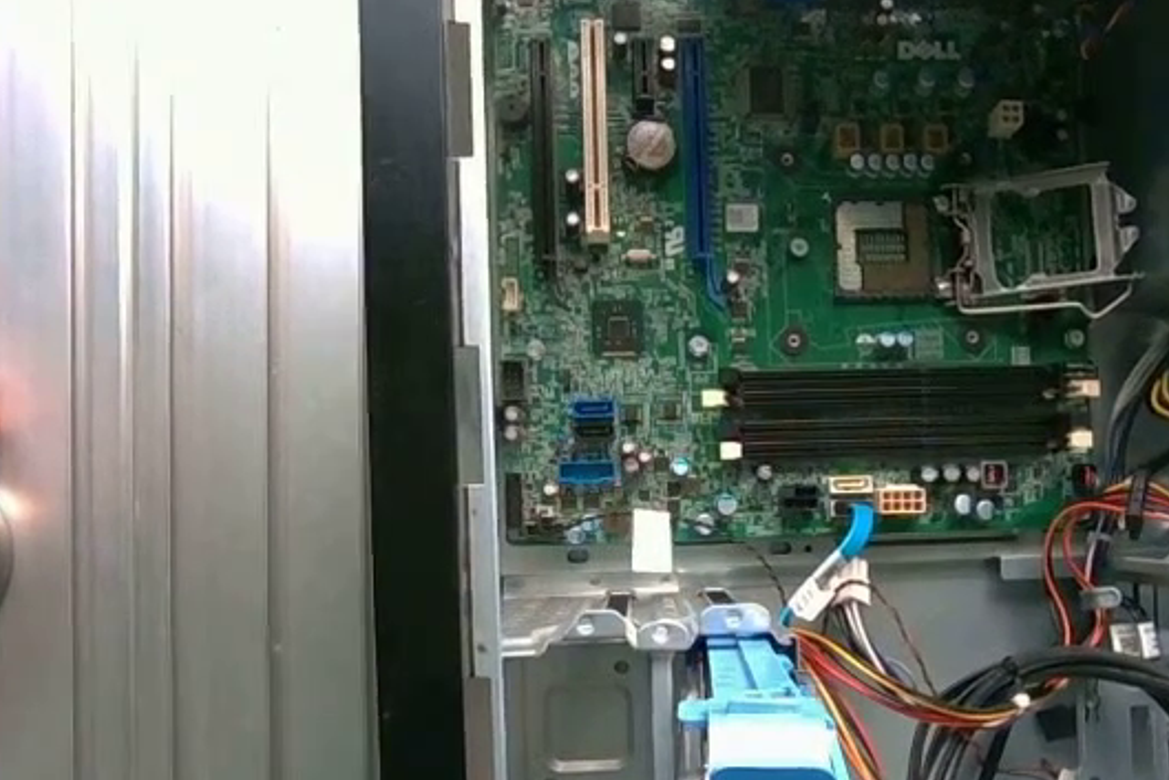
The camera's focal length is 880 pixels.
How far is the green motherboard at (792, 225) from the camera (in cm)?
36.8
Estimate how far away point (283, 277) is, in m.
0.37
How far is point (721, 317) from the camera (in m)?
0.36
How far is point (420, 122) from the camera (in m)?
0.20
